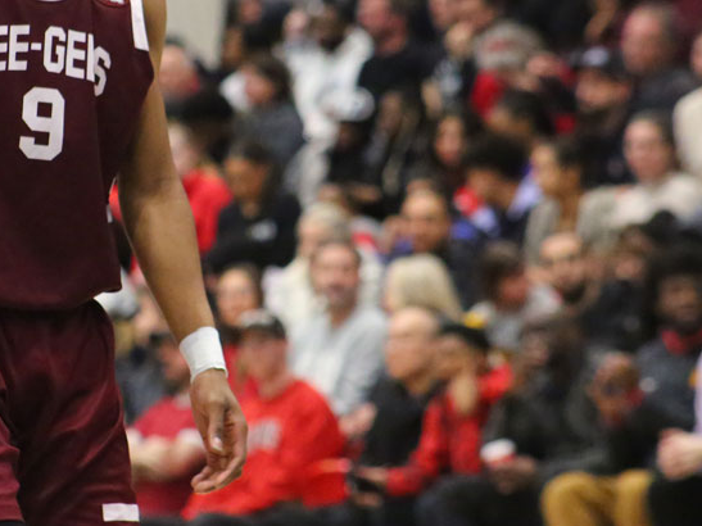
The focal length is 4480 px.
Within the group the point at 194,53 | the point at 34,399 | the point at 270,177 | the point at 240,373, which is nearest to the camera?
the point at 34,399

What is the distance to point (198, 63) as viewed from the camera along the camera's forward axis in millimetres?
25703

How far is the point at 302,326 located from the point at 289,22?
7254mm

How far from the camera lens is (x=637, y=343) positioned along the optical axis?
16772 mm

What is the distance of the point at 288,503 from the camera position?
17.2 metres

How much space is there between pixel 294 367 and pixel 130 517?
10.5m

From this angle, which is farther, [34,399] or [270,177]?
[270,177]

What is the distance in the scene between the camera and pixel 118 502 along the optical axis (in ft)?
27.6

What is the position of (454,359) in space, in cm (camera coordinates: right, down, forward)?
(39, 37, 1701)

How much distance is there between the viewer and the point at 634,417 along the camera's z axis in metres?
15.8

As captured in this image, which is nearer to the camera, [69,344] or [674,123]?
[69,344]

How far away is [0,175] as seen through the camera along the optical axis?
27.1 feet

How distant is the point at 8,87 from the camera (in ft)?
27.2

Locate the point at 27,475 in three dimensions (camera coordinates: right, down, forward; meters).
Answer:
(-0.60, 0.40, 8.33)

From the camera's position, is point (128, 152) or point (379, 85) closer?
point (128, 152)

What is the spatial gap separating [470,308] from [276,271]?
2.00 m

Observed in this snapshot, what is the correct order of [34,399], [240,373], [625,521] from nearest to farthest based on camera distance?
[34,399]
[625,521]
[240,373]

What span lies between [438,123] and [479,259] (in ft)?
12.8

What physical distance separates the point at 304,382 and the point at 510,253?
1010 millimetres

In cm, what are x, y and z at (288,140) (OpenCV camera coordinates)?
(-33, -64, 2335)

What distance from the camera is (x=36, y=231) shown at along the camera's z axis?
8.32 m

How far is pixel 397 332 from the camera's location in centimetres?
1741

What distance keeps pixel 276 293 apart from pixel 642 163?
2222 millimetres
